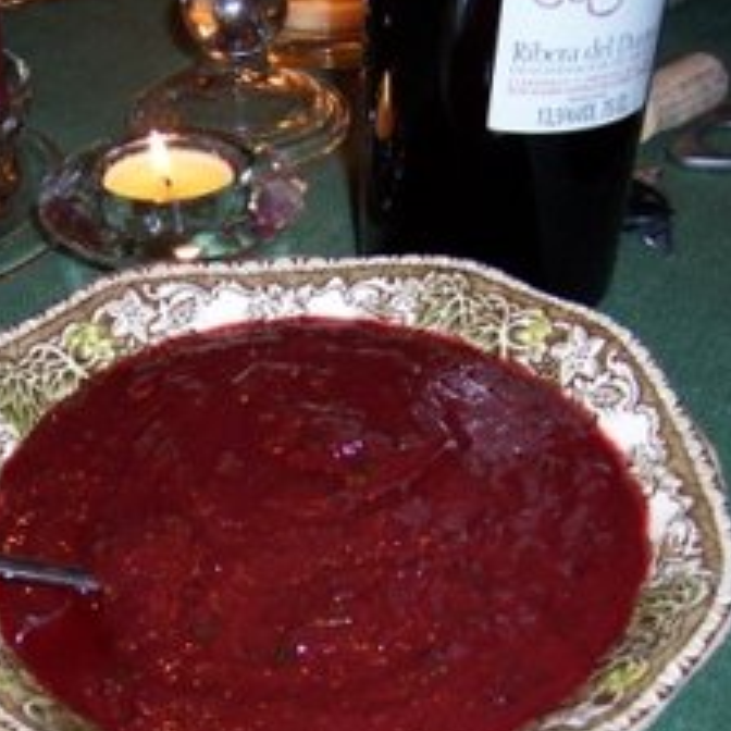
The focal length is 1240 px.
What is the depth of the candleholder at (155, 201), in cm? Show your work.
Edges: (37, 209), (306, 186)
True size ≈ 8.5 cm
Size in the image = √((306 − 37)² + (209 − 186)²) = 270 px
Distance from the camera = focal length × true size / size in the image = 1240 × 8.5 / 270 = 39.0 cm
